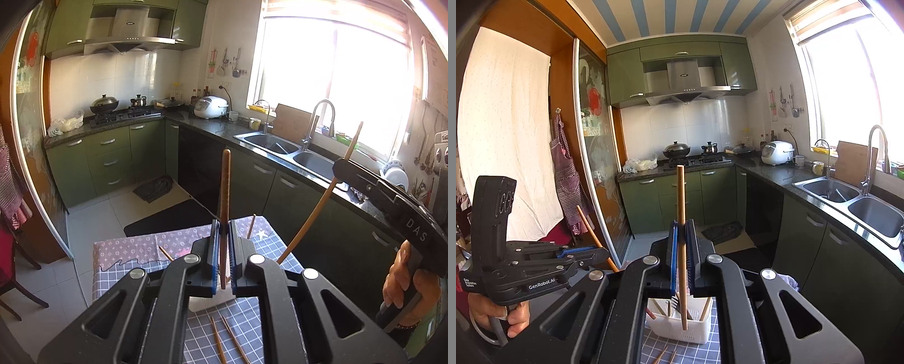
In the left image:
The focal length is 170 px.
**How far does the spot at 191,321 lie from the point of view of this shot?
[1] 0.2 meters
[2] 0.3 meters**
[2] 0.3 meters

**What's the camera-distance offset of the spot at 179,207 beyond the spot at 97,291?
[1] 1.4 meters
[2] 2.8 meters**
[1] 1.4 meters

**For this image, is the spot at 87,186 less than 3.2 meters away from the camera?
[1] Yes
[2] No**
[1] Yes

